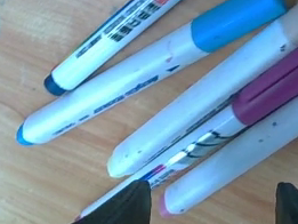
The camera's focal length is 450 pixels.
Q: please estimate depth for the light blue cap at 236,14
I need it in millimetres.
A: approx. 139 millimetres
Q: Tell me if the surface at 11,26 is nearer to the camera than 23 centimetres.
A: yes
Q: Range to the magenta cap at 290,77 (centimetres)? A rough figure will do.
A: approx. 14 centimetres
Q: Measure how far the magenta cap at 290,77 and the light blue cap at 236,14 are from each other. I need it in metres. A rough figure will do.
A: approx. 0.03 metres
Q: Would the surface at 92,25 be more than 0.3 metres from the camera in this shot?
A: no
